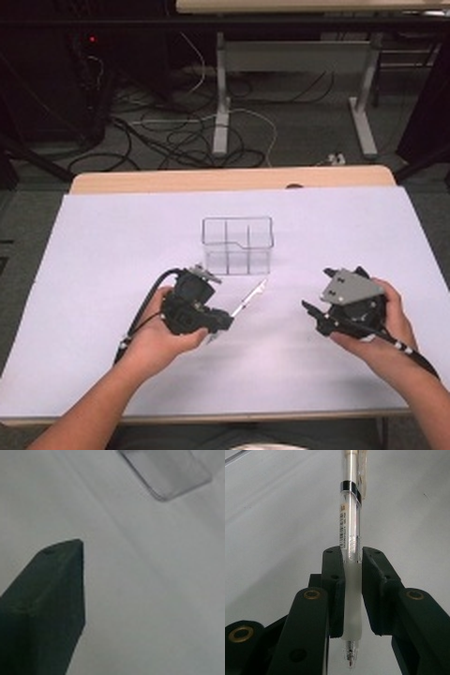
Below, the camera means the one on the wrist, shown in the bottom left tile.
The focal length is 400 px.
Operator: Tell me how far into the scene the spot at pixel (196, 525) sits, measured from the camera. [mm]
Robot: 250 mm
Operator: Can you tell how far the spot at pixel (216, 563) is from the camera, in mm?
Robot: 239 mm
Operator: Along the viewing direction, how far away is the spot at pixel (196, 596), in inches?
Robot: 8.8 in
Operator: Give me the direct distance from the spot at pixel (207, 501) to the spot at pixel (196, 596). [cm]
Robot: 7.5 cm
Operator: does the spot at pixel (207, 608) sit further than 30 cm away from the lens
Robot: no
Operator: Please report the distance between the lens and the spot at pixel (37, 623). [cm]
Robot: 7.0 cm
